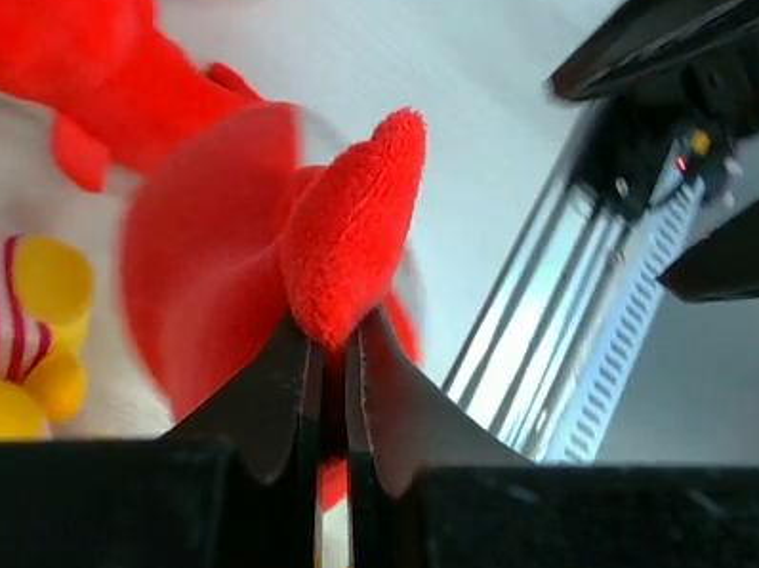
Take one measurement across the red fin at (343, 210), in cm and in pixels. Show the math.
Physical size: about 1.9 cm
Endpoints: (309, 188), (403, 250)
Size in pixels = sqrt((403 - 309)^2 + (250 - 188)^2) = 113 px
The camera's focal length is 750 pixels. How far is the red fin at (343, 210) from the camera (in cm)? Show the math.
Distance from the camera = focal length * physical size / size in pixels = 750 * 1.9 / 113 = 12.6 cm
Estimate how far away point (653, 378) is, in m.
0.571
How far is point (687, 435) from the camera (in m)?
0.574
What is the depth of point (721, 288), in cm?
18.5
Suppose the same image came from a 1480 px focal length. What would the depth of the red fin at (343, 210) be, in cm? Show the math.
Distance from the camera = focal length * physical size / size in pixels = 1480 * 1.9 / 113 = 24.9 cm
